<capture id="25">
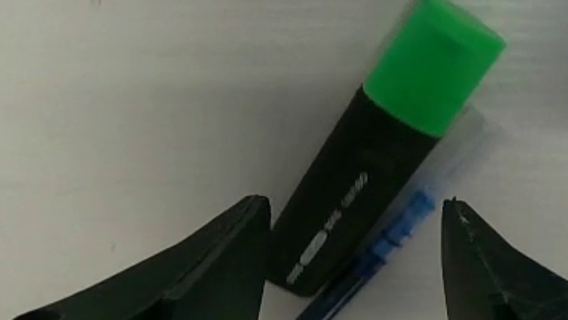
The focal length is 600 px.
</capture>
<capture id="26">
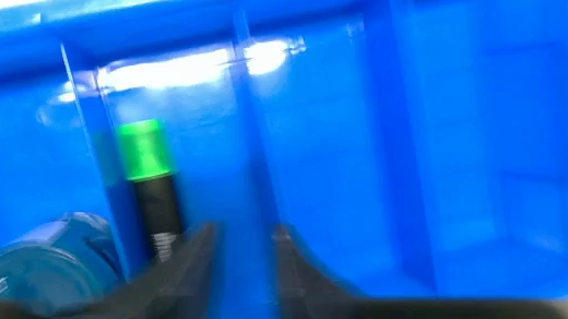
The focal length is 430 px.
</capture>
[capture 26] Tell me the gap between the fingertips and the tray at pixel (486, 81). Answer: ~225 mm
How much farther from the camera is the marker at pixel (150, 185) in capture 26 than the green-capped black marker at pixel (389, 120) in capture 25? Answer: 81 mm
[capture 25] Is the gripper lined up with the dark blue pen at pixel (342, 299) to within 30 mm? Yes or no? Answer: no
